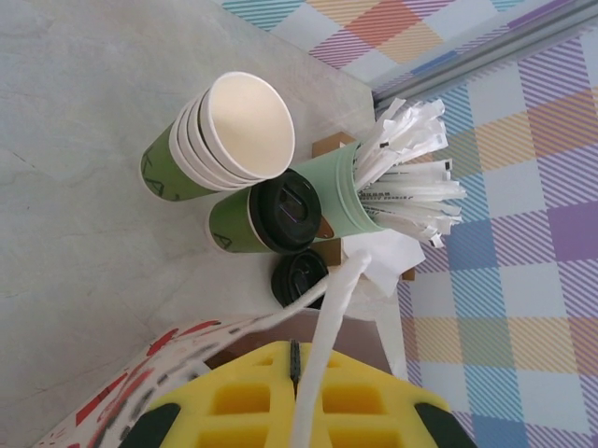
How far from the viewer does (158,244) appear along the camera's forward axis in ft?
1.251

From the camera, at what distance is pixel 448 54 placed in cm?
67.8

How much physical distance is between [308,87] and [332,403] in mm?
600

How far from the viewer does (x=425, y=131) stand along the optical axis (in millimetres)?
354

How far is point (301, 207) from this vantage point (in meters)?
0.370

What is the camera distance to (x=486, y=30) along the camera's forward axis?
24.27 inches

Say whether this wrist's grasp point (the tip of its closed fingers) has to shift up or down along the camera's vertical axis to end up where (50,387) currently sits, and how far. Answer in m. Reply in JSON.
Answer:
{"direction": "down", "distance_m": 0.098}

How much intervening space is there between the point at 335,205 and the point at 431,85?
1.550 feet

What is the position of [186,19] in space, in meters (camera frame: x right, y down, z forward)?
(-0.134, -0.258, 0.455)

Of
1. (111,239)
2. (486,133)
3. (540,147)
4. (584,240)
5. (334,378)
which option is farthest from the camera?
(486,133)

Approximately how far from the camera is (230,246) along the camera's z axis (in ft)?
1.324

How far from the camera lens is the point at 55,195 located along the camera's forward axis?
1.055ft

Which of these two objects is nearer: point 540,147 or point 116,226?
point 116,226

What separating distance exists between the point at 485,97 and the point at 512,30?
11.3 centimetres

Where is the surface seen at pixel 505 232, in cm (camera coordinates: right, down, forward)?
(37.7, 1.4, 64.7)

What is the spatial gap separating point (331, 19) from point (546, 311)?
1.907 feet

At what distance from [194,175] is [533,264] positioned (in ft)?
1.932

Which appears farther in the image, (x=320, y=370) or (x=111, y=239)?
(x=111, y=239)

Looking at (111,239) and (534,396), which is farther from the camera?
(534,396)

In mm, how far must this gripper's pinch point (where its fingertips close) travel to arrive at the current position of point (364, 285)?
556

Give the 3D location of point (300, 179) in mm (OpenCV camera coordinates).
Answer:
(7, -46, 373)

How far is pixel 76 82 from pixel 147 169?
107 millimetres

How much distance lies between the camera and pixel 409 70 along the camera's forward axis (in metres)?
0.720

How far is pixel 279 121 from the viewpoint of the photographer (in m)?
0.325

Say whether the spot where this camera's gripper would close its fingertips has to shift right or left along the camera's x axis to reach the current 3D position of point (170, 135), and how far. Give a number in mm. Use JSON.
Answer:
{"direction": "left", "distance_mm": 104}

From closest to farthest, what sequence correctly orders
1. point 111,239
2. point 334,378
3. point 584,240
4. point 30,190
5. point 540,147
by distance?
point 334,378 → point 30,190 → point 111,239 → point 584,240 → point 540,147

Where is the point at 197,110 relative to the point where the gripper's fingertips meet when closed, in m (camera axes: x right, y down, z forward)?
(-0.073, -0.122, 0.183)
